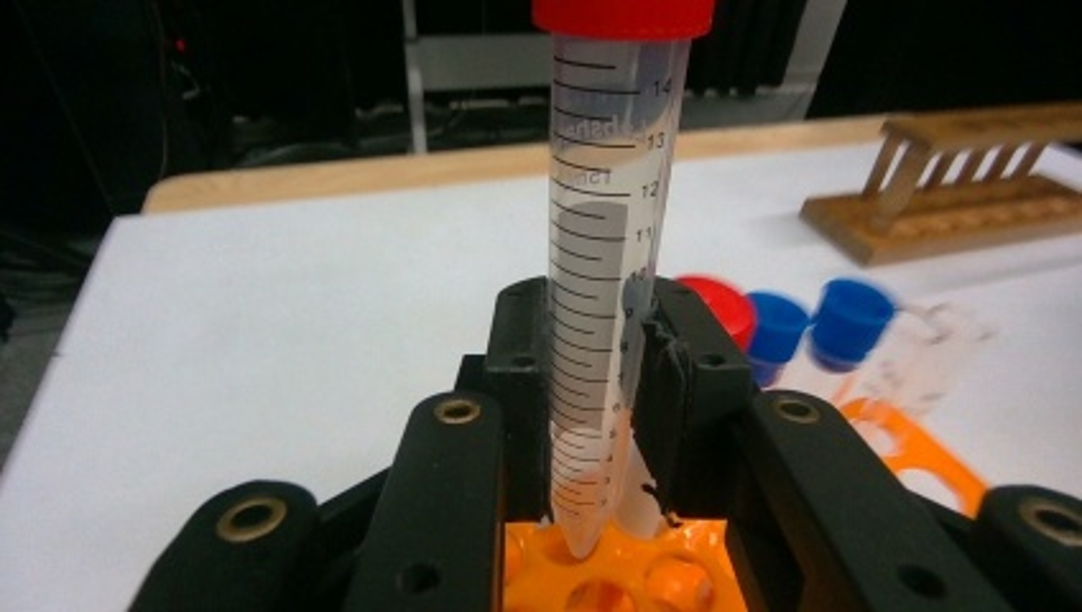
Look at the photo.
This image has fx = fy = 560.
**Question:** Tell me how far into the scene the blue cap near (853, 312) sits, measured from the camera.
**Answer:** 13.0 centimetres

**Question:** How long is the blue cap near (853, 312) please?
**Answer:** 2.2 centimetres

